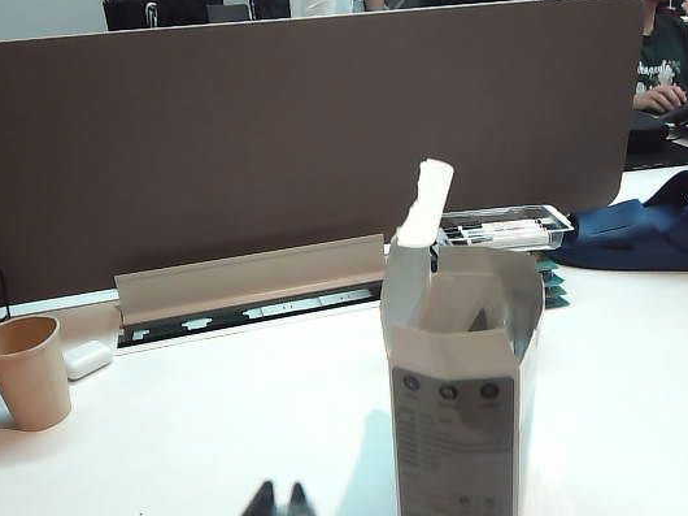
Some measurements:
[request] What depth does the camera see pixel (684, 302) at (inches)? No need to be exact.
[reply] 29 in.
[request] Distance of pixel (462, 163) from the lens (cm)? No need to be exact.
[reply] 87 cm.
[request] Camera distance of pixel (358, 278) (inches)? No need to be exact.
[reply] 33 in.
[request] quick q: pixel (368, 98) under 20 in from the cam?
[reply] Nope.
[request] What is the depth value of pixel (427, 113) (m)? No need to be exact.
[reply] 0.83 m.
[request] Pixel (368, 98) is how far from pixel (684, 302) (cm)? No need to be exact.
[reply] 47 cm.
